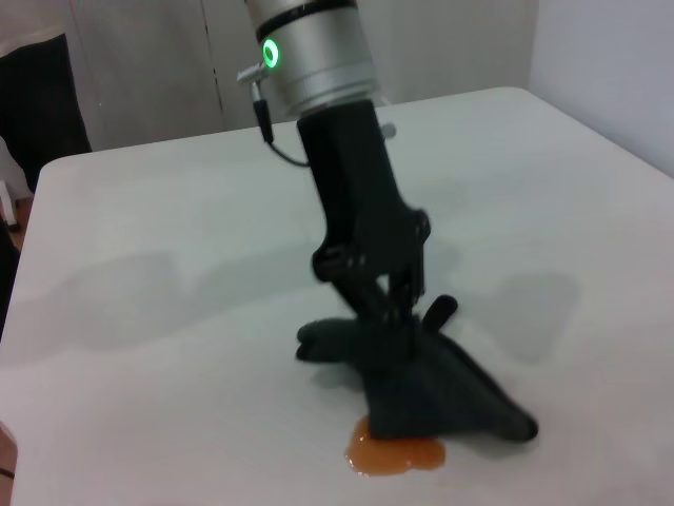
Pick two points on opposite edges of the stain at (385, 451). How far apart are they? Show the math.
Actual size: about 5.0 cm
Endpoints: (351, 441), (436, 468)
Apparent size = sqrt((436 - 351)^2 + (468 - 441)^2) = 89 px
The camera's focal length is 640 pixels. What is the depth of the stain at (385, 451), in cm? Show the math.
Distance from the camera = focal length * actual size / apparent size = 640 * 5.0 / 89 = 36.0 cm
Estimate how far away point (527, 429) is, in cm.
33.9
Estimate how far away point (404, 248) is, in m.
0.344
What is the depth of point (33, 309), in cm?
47.8
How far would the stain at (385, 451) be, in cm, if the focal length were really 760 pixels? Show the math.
Distance from the camera = focal length * actual size / apparent size = 760 * 5.0 / 89 = 42.7 cm
